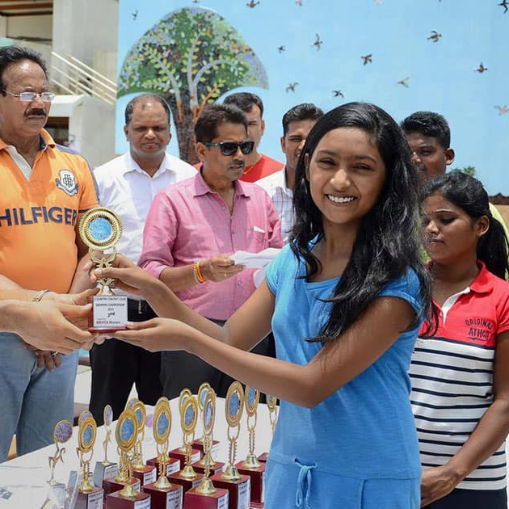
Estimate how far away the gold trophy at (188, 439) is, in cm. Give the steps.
Opposite edges: (191, 393), (187, 490)
True span: about 26.9 cm
Span in pixels = sqrt((191 - 187)^2 + (490 - 393)^2) = 97 px
Focal length: about 800 px
Depth = focal length * true span / span in pixels = 800 * 26.9 / 97 = 221.9 cm
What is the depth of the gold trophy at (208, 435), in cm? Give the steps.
Opposite edges: (201, 386), (210, 476)
True span: about 25.4 cm
Span in pixels = sqrt((210 - 201)^2 + (476 - 386)^2) = 90 px
Depth = focal length * true span / span in pixels = 800 * 25.4 / 90 = 225.8 cm
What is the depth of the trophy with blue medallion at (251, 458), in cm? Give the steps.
Opposite edges: (250, 388), (250, 508)
True span: about 33.8 cm
Span in pixels = 508 - 388 = 120 px
Depth = focal length * true span / span in pixels = 800 * 33.8 / 120 = 225.3 cm
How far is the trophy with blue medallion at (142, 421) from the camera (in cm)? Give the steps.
Opposite edges: (137, 400), (145, 485)
True span: about 22.8 cm
Span in pixels = sqrt((145 - 137)^2 + (485 - 400)^2) = 85 px
Depth = focal length * true span / span in pixels = 800 * 22.8 / 85 = 214.6 cm
